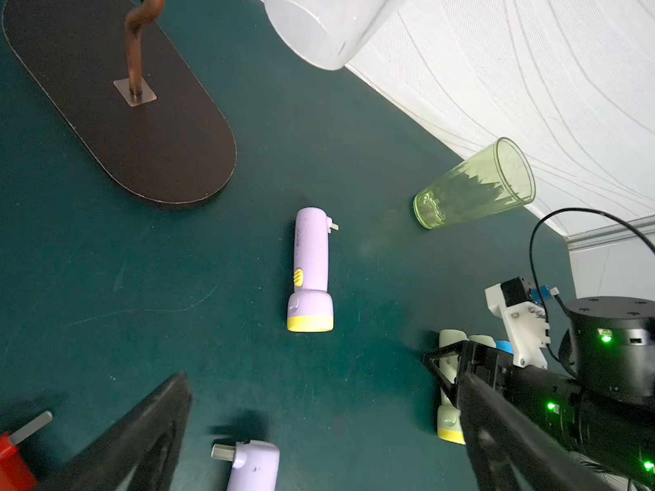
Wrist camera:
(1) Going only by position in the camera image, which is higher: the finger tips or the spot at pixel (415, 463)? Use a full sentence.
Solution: In the camera image, the finger tips appear higher than the spot at pixel (415, 463).
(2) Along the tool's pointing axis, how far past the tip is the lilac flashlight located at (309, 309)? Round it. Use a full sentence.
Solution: The gripper's remaining advance to be level with the lilac flashlight located at (309, 309) is 0.14 meters.
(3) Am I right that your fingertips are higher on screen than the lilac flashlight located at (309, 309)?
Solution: No.
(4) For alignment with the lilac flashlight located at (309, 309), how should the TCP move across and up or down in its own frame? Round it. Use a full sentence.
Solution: The sideways and vertical offset from the gripper's axis to the lilac flashlight located at (309, 309) is 0.02 meters left and 0.08 meters down.
